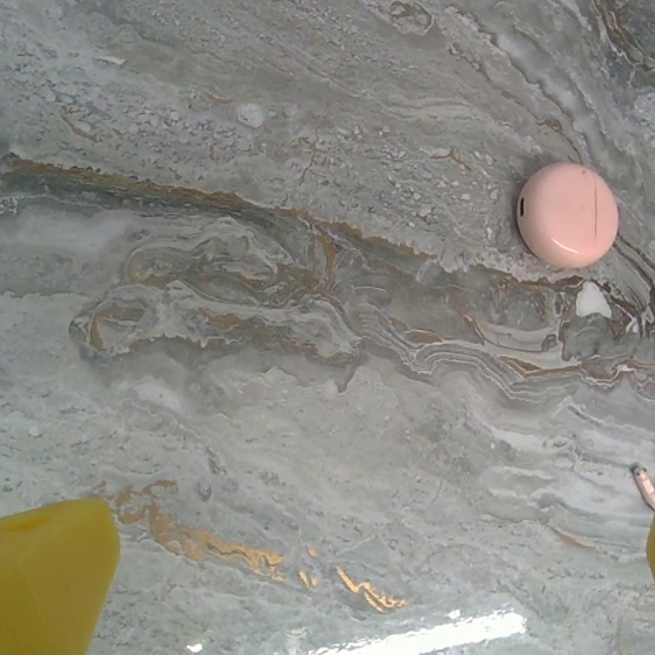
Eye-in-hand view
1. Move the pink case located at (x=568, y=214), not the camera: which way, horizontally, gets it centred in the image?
Left
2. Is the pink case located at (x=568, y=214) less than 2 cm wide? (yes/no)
No
